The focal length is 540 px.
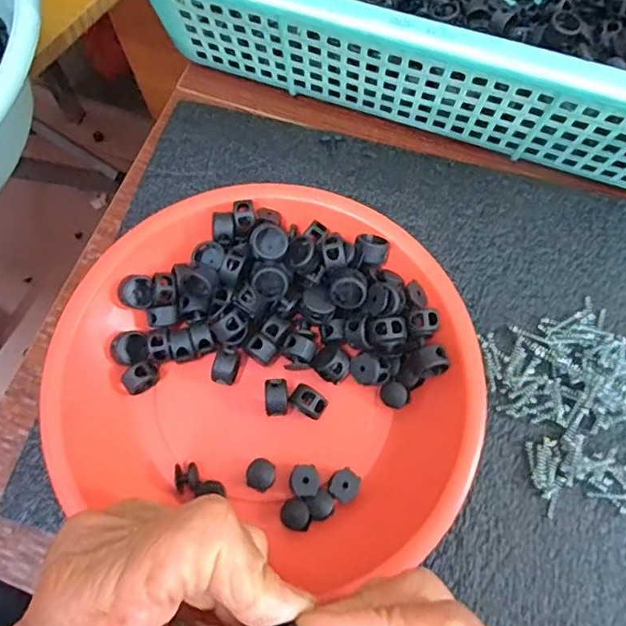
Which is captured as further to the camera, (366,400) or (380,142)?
(380,142)

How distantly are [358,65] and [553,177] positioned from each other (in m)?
0.13

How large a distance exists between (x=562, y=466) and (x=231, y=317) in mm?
170

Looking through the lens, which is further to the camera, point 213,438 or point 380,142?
point 380,142

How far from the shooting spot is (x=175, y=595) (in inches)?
5.81

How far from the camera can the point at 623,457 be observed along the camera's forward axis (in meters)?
0.27

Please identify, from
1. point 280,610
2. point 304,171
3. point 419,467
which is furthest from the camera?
point 304,171

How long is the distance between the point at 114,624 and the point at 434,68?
26.3cm

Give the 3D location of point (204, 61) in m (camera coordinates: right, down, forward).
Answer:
(-0.069, -0.159, 0.335)

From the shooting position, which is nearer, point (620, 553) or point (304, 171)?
point (620, 553)

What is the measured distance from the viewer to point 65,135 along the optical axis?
99.2 cm

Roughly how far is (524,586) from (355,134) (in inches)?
9.86

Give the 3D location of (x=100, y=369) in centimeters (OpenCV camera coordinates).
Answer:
(-10.3, 2.7, 26.1)

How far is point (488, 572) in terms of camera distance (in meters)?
0.25

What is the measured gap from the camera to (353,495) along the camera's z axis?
25.0 cm

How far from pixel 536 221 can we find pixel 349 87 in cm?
13.0

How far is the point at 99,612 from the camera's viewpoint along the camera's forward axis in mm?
140

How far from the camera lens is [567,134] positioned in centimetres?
28.6

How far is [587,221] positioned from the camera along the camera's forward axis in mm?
310

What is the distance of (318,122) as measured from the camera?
33.3cm

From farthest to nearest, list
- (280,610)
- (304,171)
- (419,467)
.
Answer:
(304,171), (419,467), (280,610)

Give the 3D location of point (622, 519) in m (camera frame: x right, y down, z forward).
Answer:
(0.141, 0.094, 0.260)

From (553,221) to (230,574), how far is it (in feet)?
0.84
